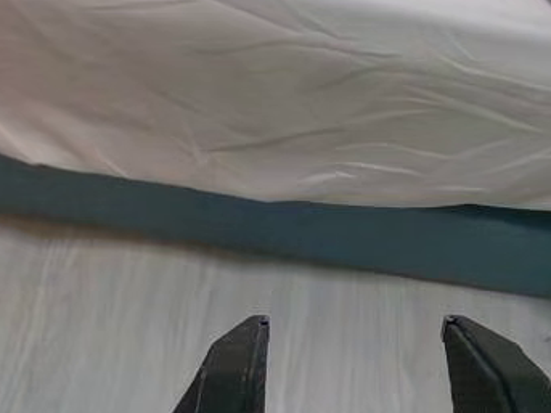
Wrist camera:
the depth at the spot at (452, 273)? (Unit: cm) 82.3
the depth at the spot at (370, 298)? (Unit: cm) 81.4
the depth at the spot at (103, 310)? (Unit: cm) 76.7
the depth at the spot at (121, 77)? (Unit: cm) 57.1
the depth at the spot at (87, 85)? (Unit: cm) 58.4
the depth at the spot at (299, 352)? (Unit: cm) 76.5
